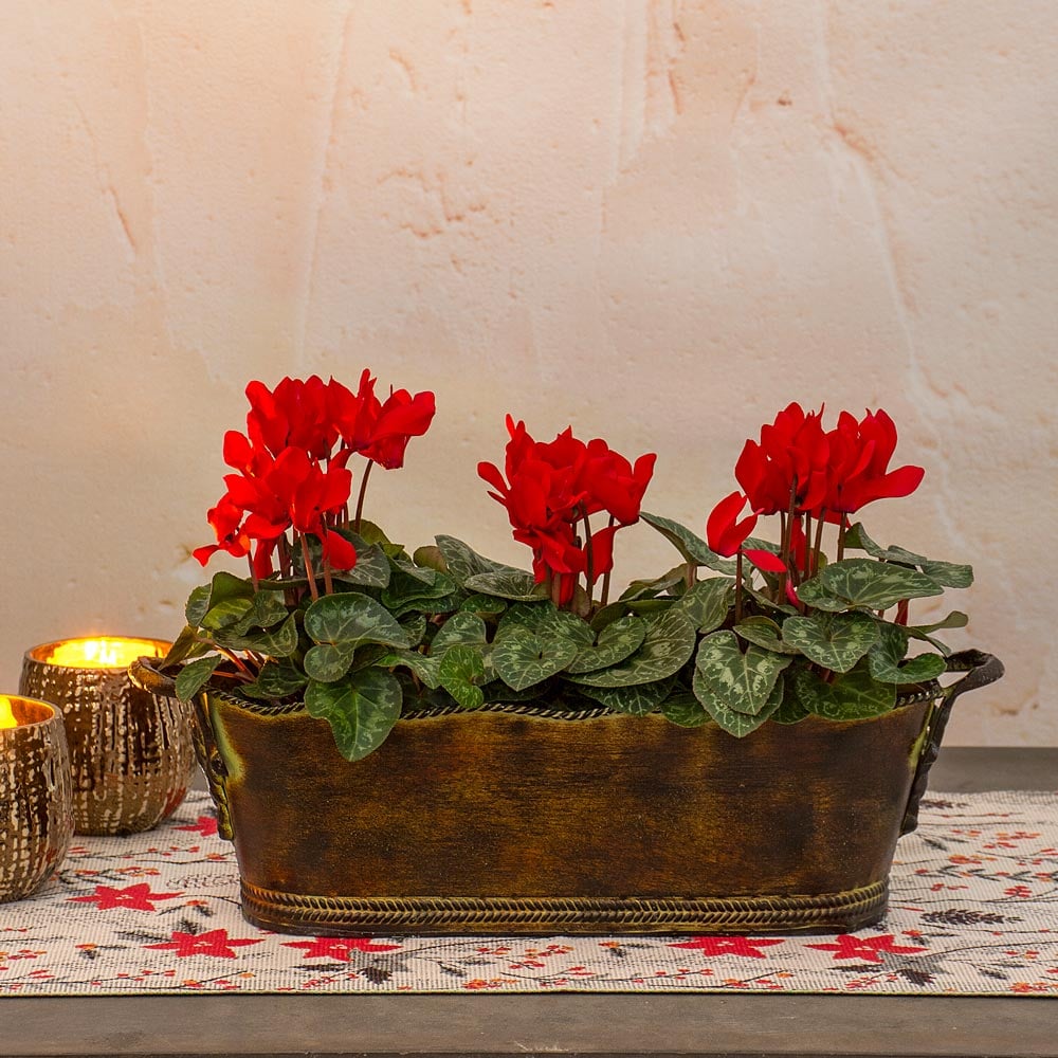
What distance is there between the braided rope trim on planter located at x=506, y=707 and the surface at x=495, y=638? No need to be exact.
3 cm

So how far away from us is the braided rope trim on planter located at x=506, y=707 in this picture? No need to be exact.
88 cm

Please give distance of the planter handle located at x=938, y=719 from the gold mercury glass votive holder located at x=114, y=731. No need to be exact.
39 cm

Looking at this photo, what's the depth of the planter handle located at x=938, y=719? No need to be exact.
92 cm

How far away from the viewer does the heart-shaped leaf located at x=865, y=585 sit? No need to be exact.
89 cm

Find the distance between the surface at x=1017, y=882 and the camera. No need to be exact.
98 cm

Relative to the gold mercury glass votive holder located at x=114, y=731, how far back does the surface at x=862, y=364 sit? No need to be exact.
37 cm

Between the oblong metal planter located at x=567, y=817 and the surface at x=530, y=36, which is at greater depth?
the surface at x=530, y=36

